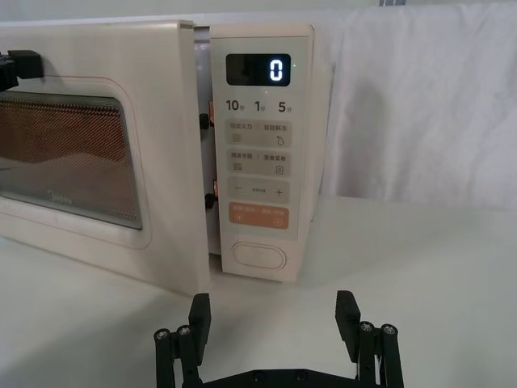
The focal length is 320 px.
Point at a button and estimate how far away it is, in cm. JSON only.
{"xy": [258, 255], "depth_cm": 32.3}
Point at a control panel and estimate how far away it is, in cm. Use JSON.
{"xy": [260, 145], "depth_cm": 27.6}
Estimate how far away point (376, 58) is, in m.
0.54
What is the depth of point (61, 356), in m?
0.26
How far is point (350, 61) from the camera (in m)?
0.54
